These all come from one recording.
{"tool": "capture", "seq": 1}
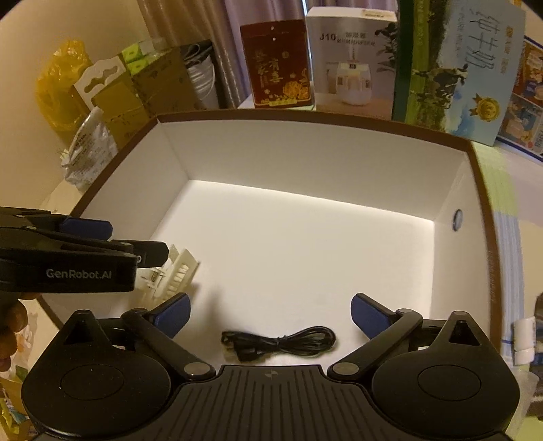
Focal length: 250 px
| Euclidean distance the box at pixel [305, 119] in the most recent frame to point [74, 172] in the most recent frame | 92.9 cm |
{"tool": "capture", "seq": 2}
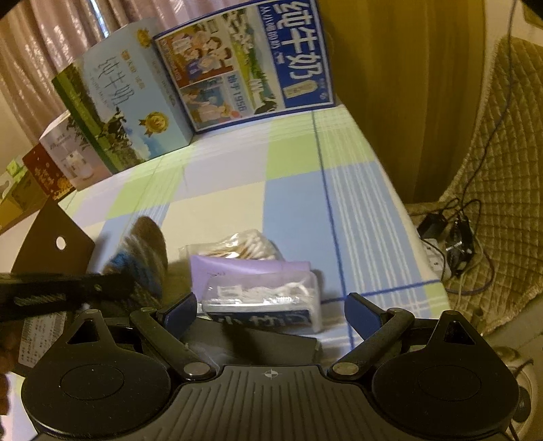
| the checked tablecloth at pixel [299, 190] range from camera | 30.2 cm |
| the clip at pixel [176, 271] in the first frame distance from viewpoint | 23.5 cm |
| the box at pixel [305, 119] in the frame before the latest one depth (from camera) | 21.1 cm |
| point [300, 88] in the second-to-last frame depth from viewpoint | 39.2 cm |
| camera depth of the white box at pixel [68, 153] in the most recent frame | 40.6 cm |
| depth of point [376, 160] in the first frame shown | 21.7 cm |
